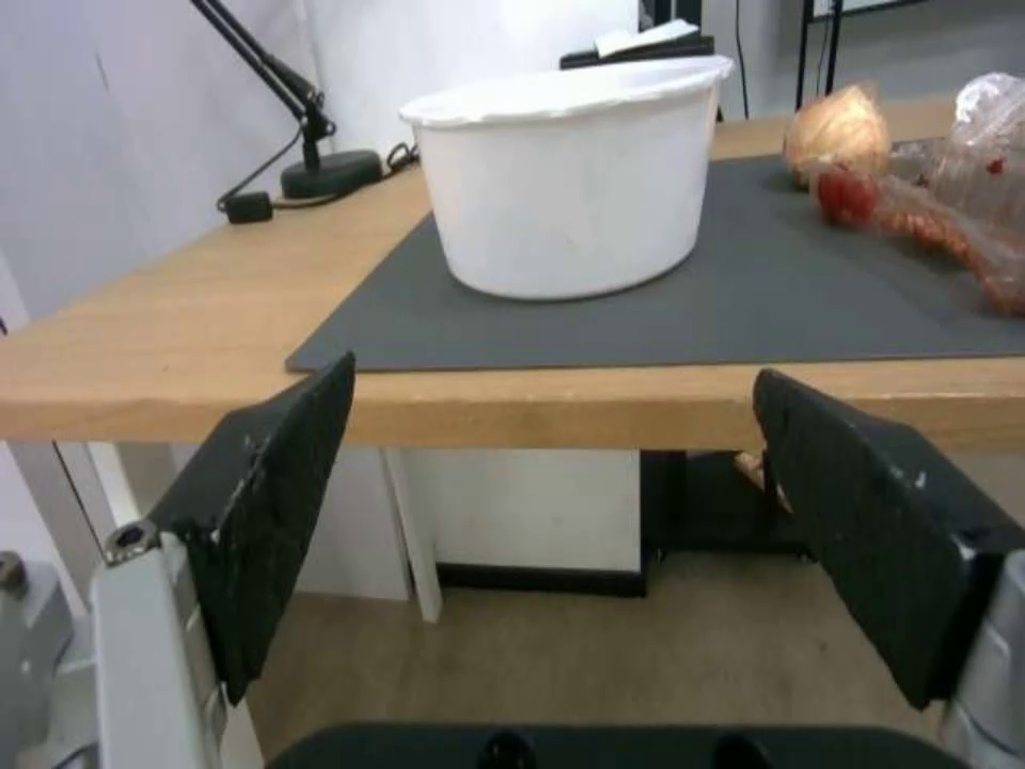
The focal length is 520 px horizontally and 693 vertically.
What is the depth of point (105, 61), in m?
0.945
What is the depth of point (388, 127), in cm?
92.9
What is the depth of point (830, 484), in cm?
9.8
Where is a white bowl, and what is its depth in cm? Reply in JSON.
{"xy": [571, 188], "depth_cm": 29.7}
